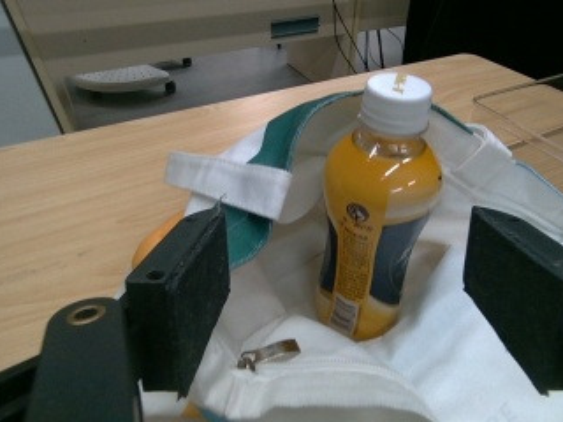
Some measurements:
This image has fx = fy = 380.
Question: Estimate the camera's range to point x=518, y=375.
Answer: approximately 8.5 inches

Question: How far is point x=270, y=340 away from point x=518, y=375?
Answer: approximately 5.9 inches

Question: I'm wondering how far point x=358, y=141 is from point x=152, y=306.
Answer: approximately 5.3 inches

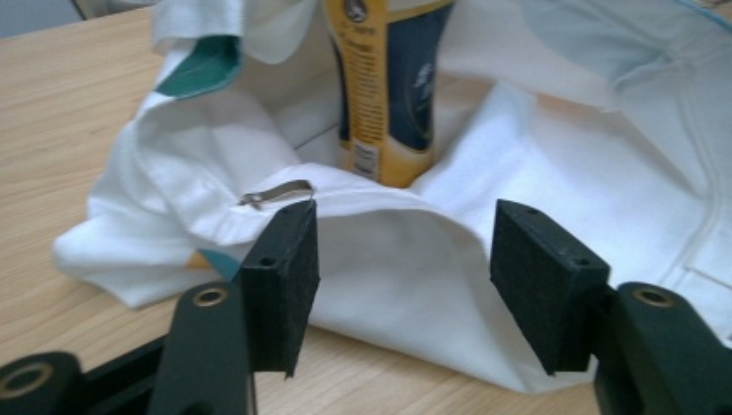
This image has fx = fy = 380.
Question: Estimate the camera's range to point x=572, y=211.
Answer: approximately 8.1 inches

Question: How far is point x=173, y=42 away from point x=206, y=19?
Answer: approximately 0.8 inches

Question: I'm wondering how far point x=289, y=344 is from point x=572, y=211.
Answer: approximately 7.3 inches

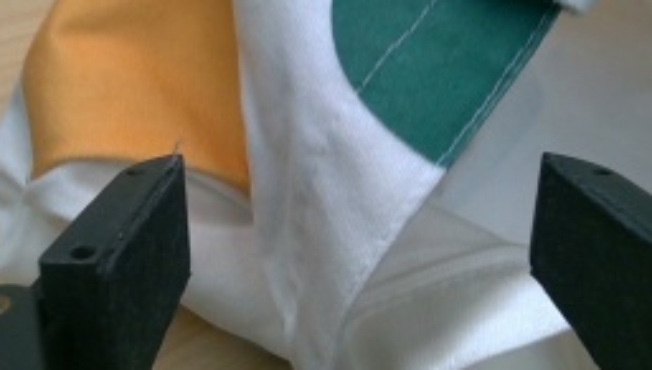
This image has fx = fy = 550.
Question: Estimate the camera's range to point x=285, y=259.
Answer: approximately 5.6 inches

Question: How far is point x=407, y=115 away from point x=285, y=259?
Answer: approximately 1.9 inches

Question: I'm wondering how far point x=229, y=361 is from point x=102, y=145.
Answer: approximately 4.2 inches

